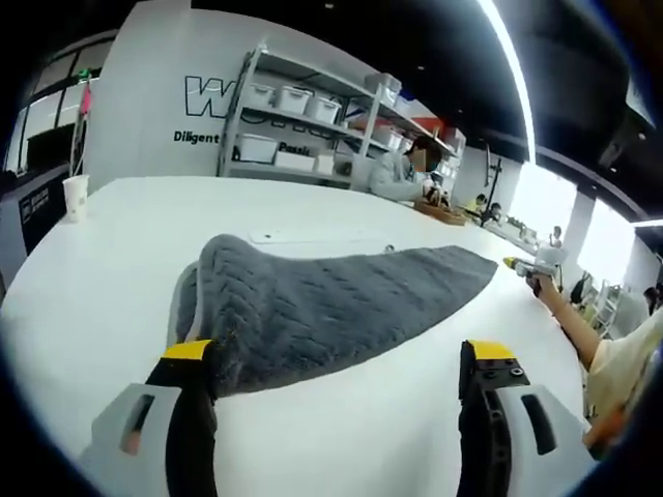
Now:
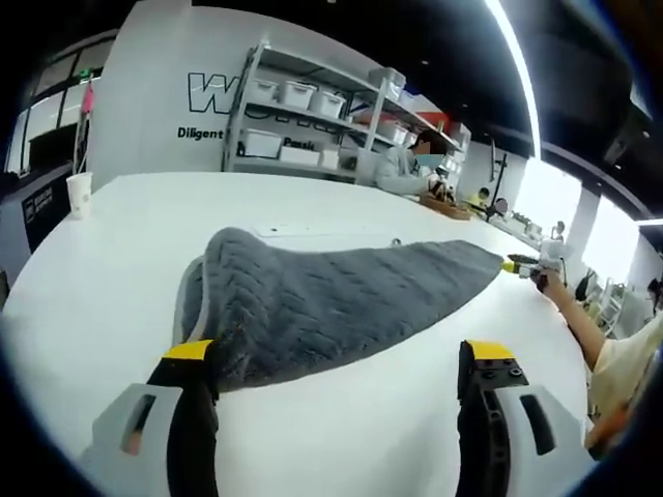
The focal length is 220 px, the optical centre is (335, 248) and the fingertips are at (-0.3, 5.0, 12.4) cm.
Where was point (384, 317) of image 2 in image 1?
[377, 323]
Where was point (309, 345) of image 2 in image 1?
[301, 352]
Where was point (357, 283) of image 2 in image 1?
[350, 289]
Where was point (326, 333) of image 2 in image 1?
[319, 340]
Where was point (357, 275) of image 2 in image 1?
[350, 282]
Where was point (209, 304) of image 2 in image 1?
[203, 310]
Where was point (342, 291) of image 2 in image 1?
[334, 297]
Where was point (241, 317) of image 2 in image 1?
[235, 323]
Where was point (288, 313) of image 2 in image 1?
[281, 319]
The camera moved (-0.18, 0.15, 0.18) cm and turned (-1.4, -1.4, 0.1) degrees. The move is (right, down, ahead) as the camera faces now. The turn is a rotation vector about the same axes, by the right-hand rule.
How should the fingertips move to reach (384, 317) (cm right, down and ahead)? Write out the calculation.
Same point in image 1: (377, 323)
Lens distortion: small
With the camera's turn undone = (377, 323) rotated by (1.4, 1.4, -0.1) degrees = (382, 317)
Shift in x = 382 − 384 = -2 px, too small to triangulate
Estimated depth ≈ 20.8 cm
Right of the camera ≈ 4.9 cm
Down from the camera ≈ 6.9 cm
From the fingertips = (right, down, depth) − fingertips = (4.9, 6.9, 20.8) − (-0.3, 5.0, 12.4) = (5.2, 1.9, 8.4) cm
Between the fingers? no
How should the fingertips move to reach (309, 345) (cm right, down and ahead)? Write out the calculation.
Same point in image 1: (301, 352)
Lens distortion: small
With the camera's turn undone = (301, 352) rotated by (1.4, 1.4, -0.1) degrees = (307, 345)
Shift in x = 307 − 309 = -2 px, too small to triangulate
Estimated depth ≈ 15.3 cm
Right of the camera ≈ -2.0 cm
Down from the camera ≈ 7.3 cm
From the fingertips = (right, down, depth) − fingertips = (-2.0, 7.3, 15.3) − (-0.3, 5.0, 12.4) = (-1.7, 2.3, 2.9) cm
Between the fingers? no
